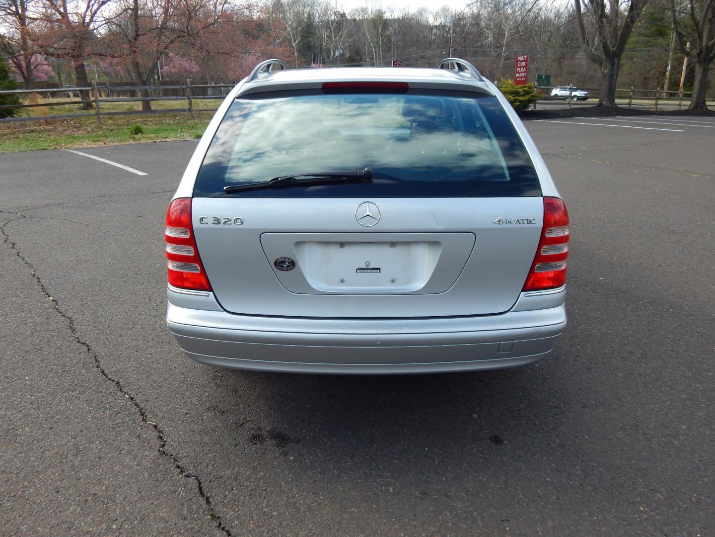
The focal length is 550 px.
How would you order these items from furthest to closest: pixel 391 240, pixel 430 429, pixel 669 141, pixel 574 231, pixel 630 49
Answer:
pixel 630 49
pixel 669 141
pixel 574 231
pixel 430 429
pixel 391 240

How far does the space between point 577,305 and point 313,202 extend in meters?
2.69

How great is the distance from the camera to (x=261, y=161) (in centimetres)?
250

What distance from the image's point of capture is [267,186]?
2.38 meters

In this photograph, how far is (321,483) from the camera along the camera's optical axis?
238cm

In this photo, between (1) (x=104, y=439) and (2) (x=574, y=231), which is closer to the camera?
(1) (x=104, y=439)

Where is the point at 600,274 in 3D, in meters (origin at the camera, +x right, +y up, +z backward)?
(2.14, -0.05, -4.83)

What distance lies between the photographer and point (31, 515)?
218cm

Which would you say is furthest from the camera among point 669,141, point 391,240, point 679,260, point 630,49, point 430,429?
point 630,49

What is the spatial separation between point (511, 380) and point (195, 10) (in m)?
24.7

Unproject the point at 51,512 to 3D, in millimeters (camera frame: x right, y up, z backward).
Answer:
(-1228, -979, -2205)

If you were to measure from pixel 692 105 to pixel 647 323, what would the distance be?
31.2 meters

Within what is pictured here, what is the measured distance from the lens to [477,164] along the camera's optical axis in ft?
8.20

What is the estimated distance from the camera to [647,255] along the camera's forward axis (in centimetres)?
528

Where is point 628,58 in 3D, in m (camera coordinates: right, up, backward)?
(26.66, 20.56, -53.91)

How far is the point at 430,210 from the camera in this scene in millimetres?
2326

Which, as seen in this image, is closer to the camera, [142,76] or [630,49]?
[142,76]

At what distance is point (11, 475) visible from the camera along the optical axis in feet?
7.91

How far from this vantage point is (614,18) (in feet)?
78.3

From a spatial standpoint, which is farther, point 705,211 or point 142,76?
point 142,76

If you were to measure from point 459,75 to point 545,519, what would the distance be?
7.56ft

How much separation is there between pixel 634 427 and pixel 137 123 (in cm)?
2009

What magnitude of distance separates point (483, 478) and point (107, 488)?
1.62 meters
